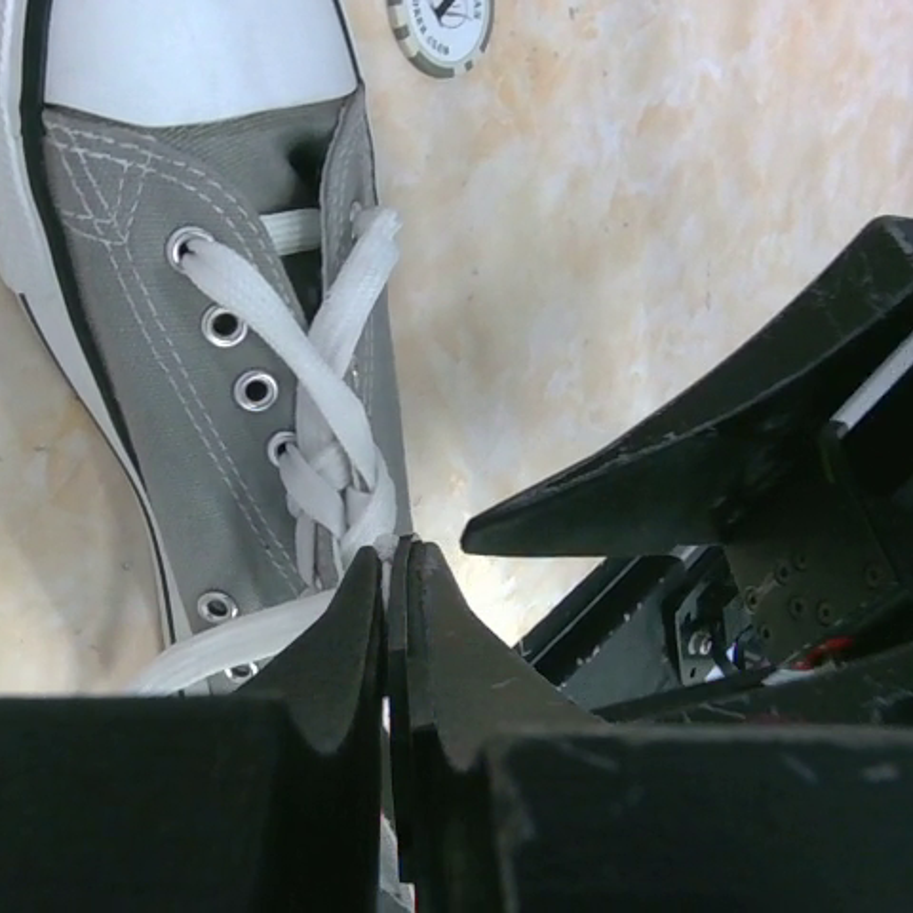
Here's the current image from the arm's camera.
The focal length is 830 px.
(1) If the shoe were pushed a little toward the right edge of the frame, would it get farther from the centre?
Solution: No.
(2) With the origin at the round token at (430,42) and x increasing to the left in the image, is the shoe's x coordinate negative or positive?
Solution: Positive.
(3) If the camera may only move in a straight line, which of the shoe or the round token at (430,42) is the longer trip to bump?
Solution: The round token.
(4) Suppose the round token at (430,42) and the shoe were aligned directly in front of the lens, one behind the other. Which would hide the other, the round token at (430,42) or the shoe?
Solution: The shoe.
